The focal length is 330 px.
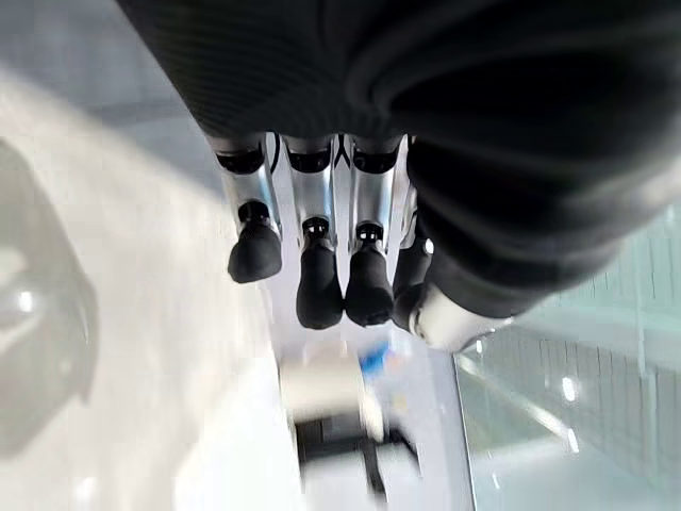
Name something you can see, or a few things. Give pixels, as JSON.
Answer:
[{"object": "cup", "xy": [319, 388]}]

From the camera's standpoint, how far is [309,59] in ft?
0.191

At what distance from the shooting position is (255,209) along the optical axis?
13.2 cm

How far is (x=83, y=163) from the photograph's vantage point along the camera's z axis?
0.145 metres

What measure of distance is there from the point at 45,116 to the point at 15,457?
12.7 cm

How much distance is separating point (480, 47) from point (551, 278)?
0.143ft

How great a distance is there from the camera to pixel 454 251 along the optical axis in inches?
2.77

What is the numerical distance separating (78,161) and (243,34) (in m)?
0.130

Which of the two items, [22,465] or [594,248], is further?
[22,465]

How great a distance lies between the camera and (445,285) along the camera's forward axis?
0.273 feet

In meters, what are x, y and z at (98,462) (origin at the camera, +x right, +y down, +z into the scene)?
(-0.098, 0.074, 0.131)

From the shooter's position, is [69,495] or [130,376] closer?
[69,495]

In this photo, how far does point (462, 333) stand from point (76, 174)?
164 mm

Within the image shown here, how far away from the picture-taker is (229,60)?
0.061 meters

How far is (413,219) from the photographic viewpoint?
0.136m

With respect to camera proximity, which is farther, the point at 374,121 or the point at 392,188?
the point at 392,188

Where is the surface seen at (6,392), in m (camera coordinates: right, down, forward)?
(-0.117, 0.040, 0.113)

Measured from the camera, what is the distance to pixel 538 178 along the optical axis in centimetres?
5.3
